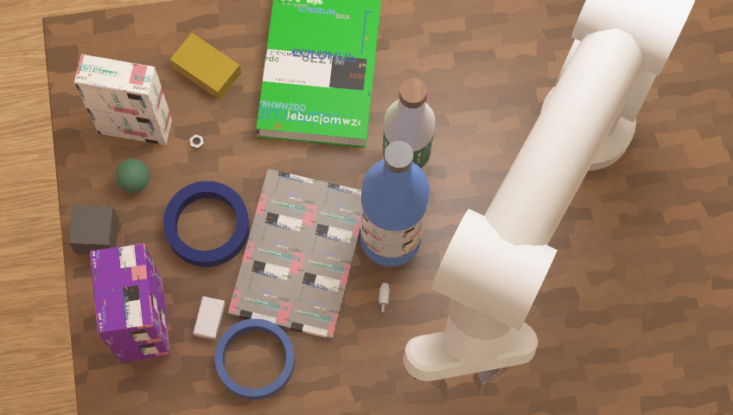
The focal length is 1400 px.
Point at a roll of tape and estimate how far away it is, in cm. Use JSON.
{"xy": [242, 329], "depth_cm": 169.0}
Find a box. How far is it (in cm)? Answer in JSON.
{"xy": [124, 98], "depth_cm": 164.7}
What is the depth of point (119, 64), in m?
1.63
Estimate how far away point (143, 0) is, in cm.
284.7
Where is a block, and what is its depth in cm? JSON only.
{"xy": [209, 318], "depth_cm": 169.7}
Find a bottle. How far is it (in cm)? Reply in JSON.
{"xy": [393, 207], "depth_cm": 154.0}
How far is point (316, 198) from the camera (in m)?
1.75
